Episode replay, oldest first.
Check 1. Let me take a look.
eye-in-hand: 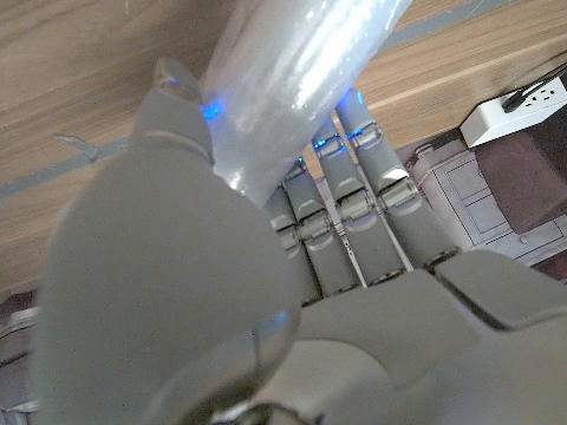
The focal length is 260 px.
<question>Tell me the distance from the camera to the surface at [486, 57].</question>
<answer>approx. 309mm</answer>
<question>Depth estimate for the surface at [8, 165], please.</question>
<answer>approx. 265mm</answer>
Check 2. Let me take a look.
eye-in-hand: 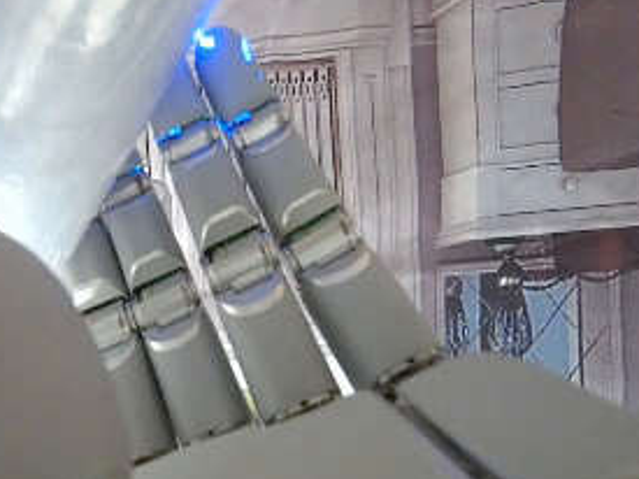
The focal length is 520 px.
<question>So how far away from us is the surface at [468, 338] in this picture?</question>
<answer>approx. 597mm</answer>
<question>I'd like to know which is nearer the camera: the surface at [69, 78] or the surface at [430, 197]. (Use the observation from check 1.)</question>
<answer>the surface at [69, 78]</answer>
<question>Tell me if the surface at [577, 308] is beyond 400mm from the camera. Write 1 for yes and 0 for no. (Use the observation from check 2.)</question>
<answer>1</answer>
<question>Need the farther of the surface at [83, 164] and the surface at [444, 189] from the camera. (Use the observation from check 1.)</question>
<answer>the surface at [444, 189]</answer>
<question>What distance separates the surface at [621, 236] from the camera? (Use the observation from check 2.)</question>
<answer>approx. 627mm</answer>
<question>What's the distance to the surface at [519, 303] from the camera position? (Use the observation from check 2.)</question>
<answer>approx. 608mm</answer>
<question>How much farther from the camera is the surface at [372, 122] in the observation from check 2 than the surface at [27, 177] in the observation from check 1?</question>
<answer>294mm</answer>
